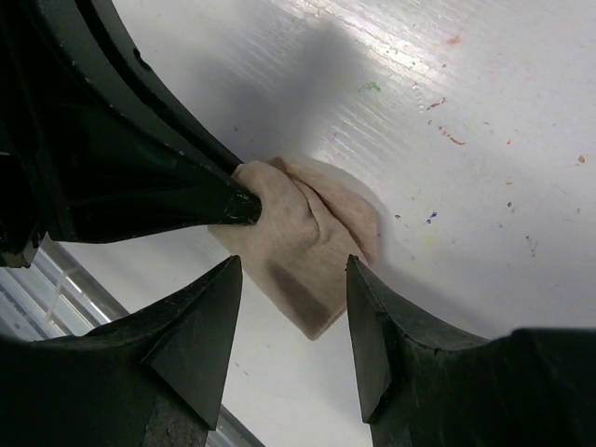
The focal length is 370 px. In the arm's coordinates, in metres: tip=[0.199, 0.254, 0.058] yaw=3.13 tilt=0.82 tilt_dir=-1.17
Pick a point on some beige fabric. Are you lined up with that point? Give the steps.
Beige fabric: at (315, 223)
Going straight down, the gripper lands at: (310, 256)
Error right in the image ≈ 0.002 m
Error up in the image ≈ 0.015 m
Image right, in the arm's axes = (cos(yaw), sin(yaw)) = (cos(3.13), sin(3.13)) = (-1.000, 0.012)
Image up, in the arm's axes = (-sin(yaw), cos(yaw)) = (-0.012, -1.000)
Move = error right * image right + error up * image up = 0.002 * (-1.000, 0.012) + 0.015 * (-0.012, -1.000) = (-0.002, -0.015) m
Goal = tip + move = (0.199, 0.254) + (-0.002, -0.015) = (0.197, 0.239) m
Length of the move = sqrt((-0.002)^2 + (-0.015)^2) = 0.015 m
Lined up (within 0.02 m)? 0.015 < 0.02, so yes
